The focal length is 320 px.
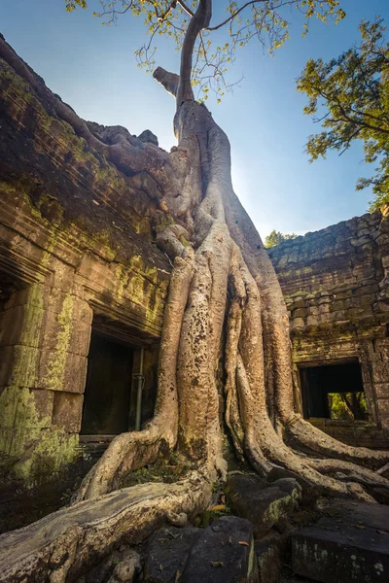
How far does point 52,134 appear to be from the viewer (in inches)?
124

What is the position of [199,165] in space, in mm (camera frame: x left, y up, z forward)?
(-104, 2456, 6332)

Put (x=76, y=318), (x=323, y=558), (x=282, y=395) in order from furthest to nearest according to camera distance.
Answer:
(x=282, y=395)
(x=76, y=318)
(x=323, y=558)

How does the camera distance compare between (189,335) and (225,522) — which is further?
(189,335)

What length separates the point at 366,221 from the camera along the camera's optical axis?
19.9ft

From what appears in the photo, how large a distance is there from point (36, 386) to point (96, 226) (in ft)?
4.60

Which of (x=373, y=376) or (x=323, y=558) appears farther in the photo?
(x=373, y=376)

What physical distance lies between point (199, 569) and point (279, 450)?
2.17 metres

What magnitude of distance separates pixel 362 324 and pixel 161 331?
360cm

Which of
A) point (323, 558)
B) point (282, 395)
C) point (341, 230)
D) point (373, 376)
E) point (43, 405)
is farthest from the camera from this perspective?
point (341, 230)

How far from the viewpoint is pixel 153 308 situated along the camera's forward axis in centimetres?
345

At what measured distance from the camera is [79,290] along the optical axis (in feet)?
8.83

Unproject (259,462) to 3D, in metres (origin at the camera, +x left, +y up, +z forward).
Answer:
(-0.63, -1.66, 3.15)

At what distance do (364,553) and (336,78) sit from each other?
8467 millimetres

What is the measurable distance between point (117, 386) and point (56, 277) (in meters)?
2.42

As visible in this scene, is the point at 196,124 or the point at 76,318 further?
the point at 196,124

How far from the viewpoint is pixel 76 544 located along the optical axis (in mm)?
1418

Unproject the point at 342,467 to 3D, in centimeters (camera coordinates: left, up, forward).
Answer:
(-146, -173, 319)

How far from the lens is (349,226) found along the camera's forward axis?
6258mm

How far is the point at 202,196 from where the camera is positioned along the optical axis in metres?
5.82

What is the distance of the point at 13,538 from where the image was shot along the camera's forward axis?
145 cm

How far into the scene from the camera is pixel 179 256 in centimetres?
396

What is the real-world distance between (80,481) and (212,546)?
1.25m
